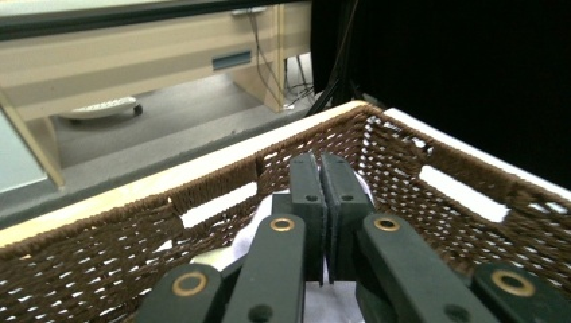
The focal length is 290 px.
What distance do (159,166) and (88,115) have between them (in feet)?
1.929

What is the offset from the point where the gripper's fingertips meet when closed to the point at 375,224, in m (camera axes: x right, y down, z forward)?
(0.012, 0.008, -0.043)

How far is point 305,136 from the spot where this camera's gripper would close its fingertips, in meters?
0.187

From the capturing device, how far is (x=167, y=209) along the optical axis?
0.783 feet

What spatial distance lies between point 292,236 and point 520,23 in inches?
49.71

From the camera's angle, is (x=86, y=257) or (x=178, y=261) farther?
(x=178, y=261)

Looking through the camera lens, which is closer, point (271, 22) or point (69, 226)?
point (69, 226)

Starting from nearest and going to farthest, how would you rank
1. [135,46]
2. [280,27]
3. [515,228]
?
[515,228]
[135,46]
[280,27]

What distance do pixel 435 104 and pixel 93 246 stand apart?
139.1cm

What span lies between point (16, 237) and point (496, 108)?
4.530 feet

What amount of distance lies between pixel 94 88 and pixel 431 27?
55.57 inches

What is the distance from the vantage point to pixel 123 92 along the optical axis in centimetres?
126.9

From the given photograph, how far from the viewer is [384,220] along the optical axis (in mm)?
72

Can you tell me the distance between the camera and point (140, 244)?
0.239 m

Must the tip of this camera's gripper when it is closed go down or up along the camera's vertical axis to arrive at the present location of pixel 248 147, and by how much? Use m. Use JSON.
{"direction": "up", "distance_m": 0.030}

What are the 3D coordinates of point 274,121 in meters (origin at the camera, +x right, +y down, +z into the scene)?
(-0.070, -0.237, 1.740)

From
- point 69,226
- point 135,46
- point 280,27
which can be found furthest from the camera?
point 280,27

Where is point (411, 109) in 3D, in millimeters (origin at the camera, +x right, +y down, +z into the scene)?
(609, -253, 1414)

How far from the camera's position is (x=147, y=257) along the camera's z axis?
248 millimetres

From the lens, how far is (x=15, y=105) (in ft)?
3.571

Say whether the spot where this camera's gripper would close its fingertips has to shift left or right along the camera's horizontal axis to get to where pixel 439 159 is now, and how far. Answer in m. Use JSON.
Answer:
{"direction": "right", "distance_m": 0.138}

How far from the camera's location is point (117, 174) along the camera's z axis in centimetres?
138.9

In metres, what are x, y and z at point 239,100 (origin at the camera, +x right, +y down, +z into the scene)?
(-0.315, -0.414, 1.970)

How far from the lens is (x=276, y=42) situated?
1.541 meters

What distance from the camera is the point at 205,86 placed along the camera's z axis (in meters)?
2.131

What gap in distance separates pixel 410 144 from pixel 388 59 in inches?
50.15

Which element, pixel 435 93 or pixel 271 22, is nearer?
pixel 435 93
